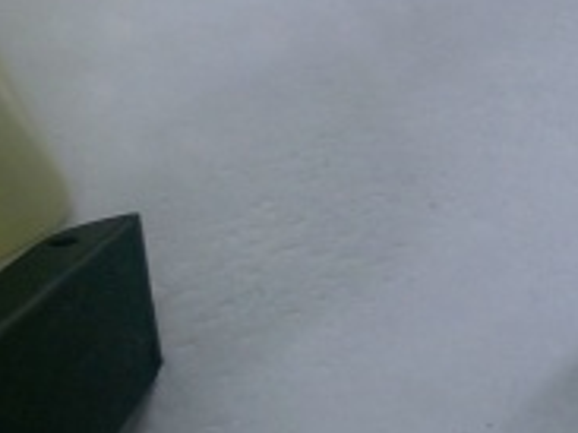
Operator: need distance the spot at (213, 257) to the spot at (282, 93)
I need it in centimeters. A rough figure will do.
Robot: roughly 3 cm
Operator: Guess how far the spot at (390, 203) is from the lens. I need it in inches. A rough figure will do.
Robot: roughly 4 in
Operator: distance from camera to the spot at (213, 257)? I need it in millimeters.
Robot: roughly 109 mm
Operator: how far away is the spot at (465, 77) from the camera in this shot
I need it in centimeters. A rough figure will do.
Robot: roughly 12 cm
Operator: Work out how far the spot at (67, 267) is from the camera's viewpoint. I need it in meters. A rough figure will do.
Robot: roughly 0.08 m
